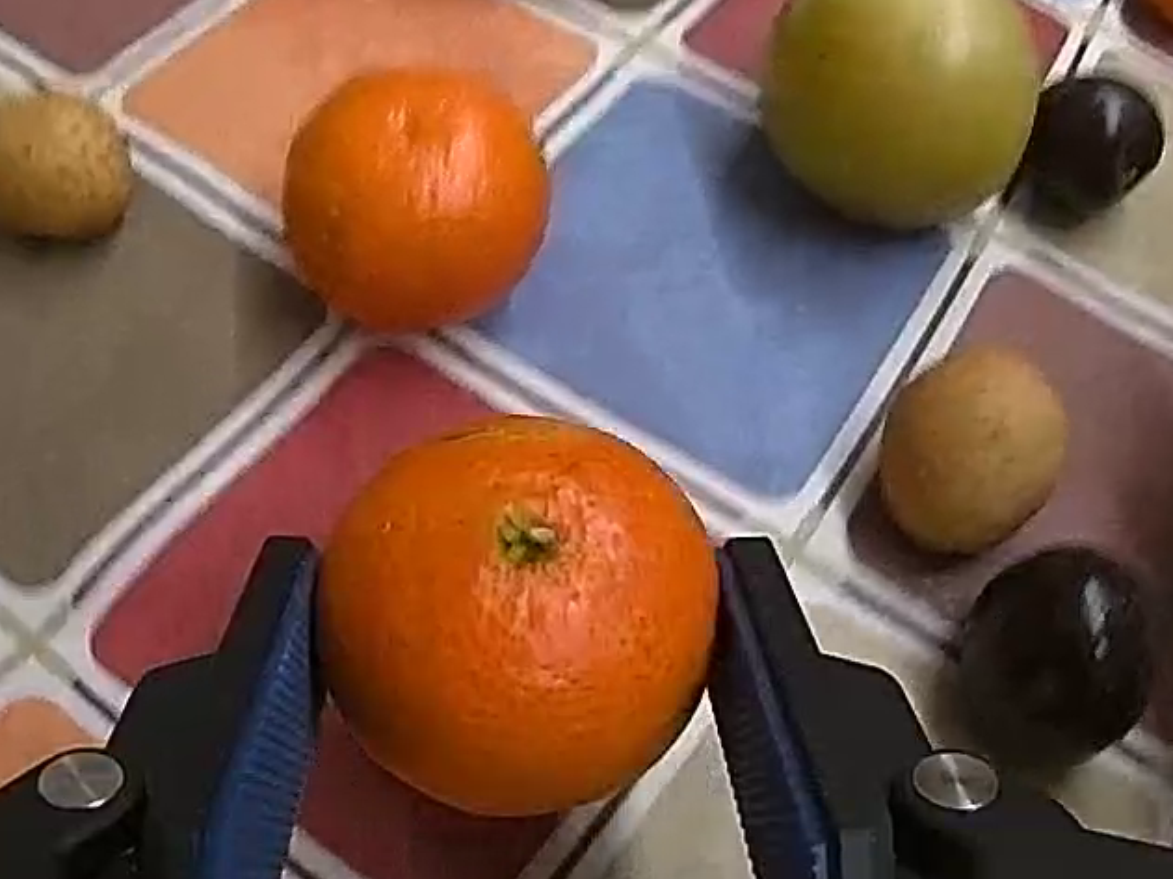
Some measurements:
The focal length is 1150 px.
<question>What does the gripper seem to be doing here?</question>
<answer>It seems to be grasping an orange citrus fruit between its two jaws, perhaps to pick it up.</answer>
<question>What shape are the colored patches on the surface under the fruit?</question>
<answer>They are four-sided, like squares or diamonds with rounded corners.</answer>
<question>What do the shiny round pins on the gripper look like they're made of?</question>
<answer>Silvery metal</answer>
<question>How broad is the orange near 521,616 (inches)?</question>
<answer>About 1.4 inches</answer>
<question>Tell me the distance from the viewpoint to the orange near 521,616. Use inches.</question>
<answer>About 3.7 inches</answer>
